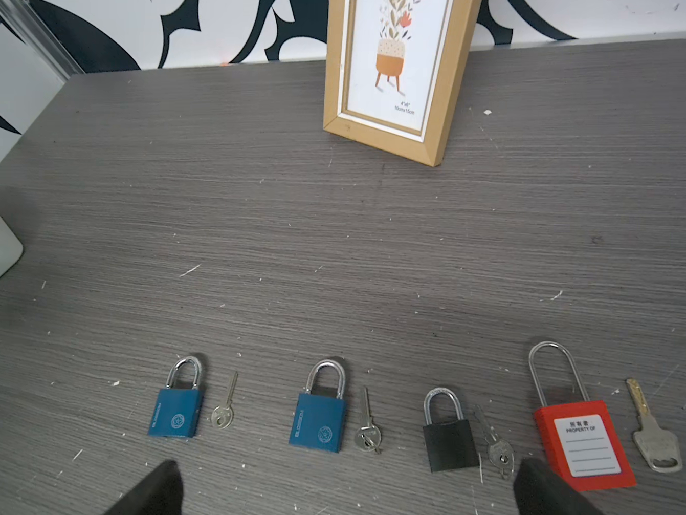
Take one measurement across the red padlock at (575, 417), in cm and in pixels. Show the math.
Real size ≈ 4.3 cm
Edges: (539, 432), (606, 406)
Size in the image = √((606 - 539)² + (432 - 406)²) = 72 px
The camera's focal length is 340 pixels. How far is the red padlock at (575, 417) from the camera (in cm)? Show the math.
Distance = focal length · real size / size in the image = 340 · 4.3 / 72 = 20.3 cm
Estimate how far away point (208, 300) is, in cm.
33.8
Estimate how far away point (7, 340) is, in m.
0.368
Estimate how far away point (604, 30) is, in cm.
41.6
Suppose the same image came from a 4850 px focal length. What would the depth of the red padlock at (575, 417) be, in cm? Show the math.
Distance = focal length · real size / size in the image = 4850 · 4.3 / 72 = 289.7 cm
